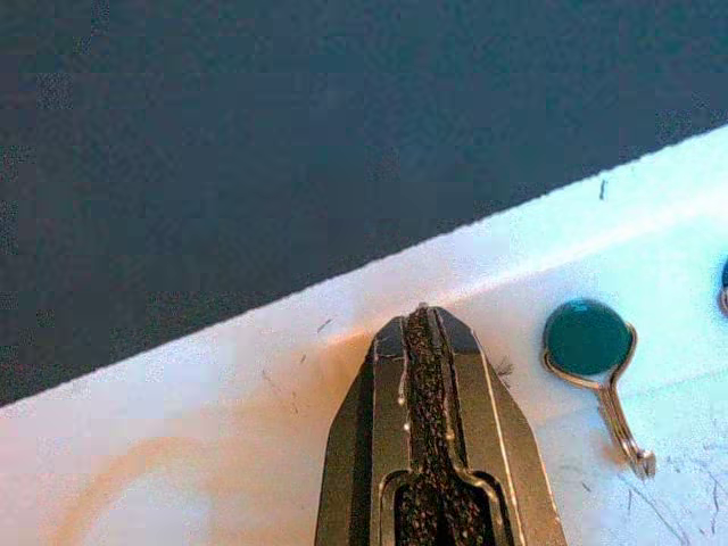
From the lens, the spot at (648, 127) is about 10.6 centimetres away.
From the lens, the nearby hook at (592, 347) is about 10.5 centimetres away.
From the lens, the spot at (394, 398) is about 7.6 centimetres away.
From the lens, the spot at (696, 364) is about 10.5 centimetres away.
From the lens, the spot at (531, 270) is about 11.1 centimetres away.
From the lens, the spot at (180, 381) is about 12.6 centimetres away.
